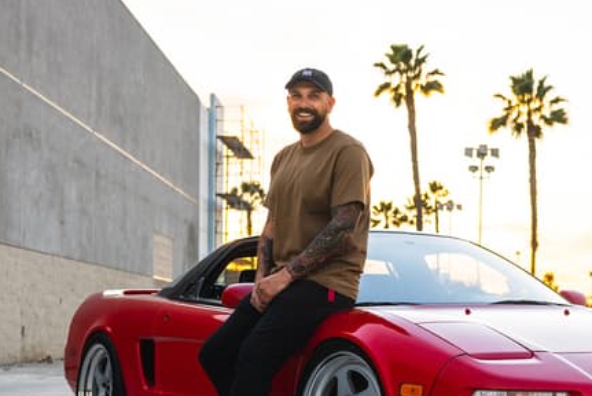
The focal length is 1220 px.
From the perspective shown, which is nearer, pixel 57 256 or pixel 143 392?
pixel 143 392

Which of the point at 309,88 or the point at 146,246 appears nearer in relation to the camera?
the point at 309,88

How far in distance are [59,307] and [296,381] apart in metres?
22.5

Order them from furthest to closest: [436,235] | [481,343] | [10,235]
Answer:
[10,235]
[436,235]
[481,343]

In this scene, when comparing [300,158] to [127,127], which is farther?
[127,127]

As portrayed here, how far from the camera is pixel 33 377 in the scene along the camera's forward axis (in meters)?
18.5

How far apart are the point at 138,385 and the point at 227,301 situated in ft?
4.03

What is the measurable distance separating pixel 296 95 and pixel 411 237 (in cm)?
121

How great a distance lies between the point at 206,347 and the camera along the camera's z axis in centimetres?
551

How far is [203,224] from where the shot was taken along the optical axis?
53.8 meters

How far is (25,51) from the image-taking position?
960 inches

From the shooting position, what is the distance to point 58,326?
26990 mm

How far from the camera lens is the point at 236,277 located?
6360 mm

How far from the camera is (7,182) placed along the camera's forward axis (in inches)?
919

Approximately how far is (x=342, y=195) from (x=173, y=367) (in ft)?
5.30

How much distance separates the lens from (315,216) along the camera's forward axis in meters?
5.42

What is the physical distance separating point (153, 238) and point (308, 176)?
1352 inches

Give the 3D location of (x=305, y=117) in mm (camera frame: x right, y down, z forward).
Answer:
(44, -356, 5430)

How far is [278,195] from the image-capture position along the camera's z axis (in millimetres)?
5569

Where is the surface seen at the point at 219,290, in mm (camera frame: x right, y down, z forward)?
(-405, 490, 6463)

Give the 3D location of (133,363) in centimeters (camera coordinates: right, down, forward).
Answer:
(-88, 90, 669)

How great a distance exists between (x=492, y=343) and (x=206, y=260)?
7.20ft

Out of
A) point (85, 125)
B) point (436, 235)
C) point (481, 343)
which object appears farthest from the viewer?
point (85, 125)
